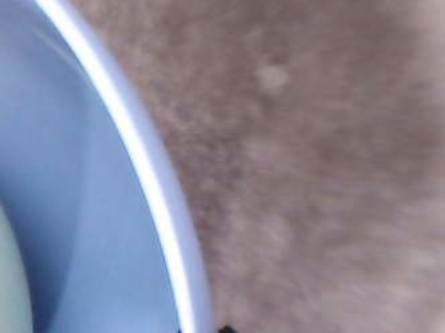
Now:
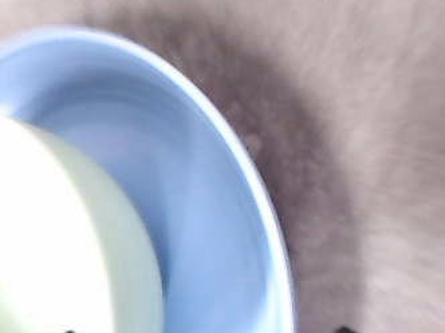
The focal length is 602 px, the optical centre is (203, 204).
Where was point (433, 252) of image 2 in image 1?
out of view
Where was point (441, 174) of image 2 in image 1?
out of view
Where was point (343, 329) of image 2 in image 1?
on the gripper
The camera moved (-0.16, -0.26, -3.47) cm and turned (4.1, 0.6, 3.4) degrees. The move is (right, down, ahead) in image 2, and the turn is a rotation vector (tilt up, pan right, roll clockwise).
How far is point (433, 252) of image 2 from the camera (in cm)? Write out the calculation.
Same point in image 1: out of view, so can't triangulate
Estimated depth: about 17.2 cm
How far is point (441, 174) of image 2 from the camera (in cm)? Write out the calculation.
Same point in image 1: out of view, so can't triangulate
Estimated depth: about 17.0 cm
